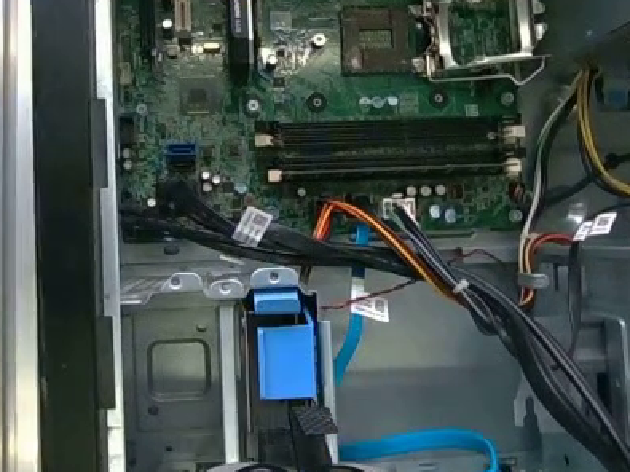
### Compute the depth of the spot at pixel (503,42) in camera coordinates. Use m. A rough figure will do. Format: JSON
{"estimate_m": 0.40}

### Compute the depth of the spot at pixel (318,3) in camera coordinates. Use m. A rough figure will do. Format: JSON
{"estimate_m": 0.38}

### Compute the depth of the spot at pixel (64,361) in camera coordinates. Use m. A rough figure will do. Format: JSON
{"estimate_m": 0.21}

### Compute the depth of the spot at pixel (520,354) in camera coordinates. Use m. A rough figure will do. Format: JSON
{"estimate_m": 0.31}

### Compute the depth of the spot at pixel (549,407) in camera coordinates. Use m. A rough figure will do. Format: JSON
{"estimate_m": 0.29}

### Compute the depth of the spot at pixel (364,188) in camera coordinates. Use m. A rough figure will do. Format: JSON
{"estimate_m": 0.38}

